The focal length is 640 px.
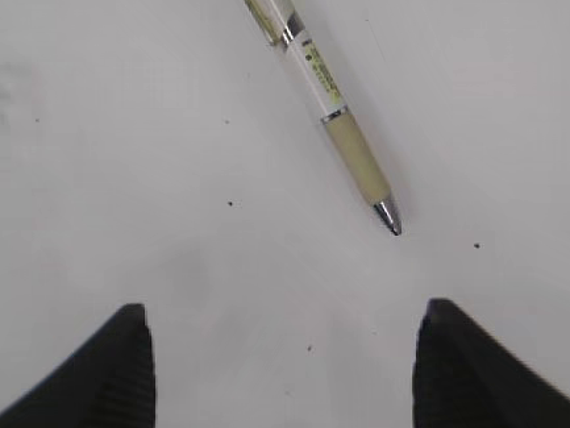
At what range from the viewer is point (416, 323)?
0.879 ft

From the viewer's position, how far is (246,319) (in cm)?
26.8

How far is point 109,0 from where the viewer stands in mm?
250

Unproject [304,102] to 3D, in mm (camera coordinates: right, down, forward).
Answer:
(8, -44, 254)

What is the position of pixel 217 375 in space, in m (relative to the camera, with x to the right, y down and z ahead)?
(-0.028, 0.067, 0.272)

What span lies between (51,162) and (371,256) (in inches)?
5.29

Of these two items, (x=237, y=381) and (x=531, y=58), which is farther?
(x=237, y=381)

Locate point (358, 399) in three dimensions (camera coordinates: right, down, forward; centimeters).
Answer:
(3.1, 7.7, 27.3)

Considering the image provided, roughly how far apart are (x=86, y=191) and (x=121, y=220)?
0.060ft

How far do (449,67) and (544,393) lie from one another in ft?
0.61

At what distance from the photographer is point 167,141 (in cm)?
25.8

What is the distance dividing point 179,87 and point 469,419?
0.632 ft

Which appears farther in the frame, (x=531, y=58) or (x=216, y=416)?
(x=216, y=416)

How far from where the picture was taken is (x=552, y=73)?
253mm

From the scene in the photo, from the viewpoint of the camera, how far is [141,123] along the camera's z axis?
257mm

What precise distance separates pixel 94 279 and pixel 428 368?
186mm

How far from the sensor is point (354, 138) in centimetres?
24.7

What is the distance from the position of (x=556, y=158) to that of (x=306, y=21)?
0.11m

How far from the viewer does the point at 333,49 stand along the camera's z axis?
0.828ft

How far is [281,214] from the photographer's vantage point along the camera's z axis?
26.2 centimetres
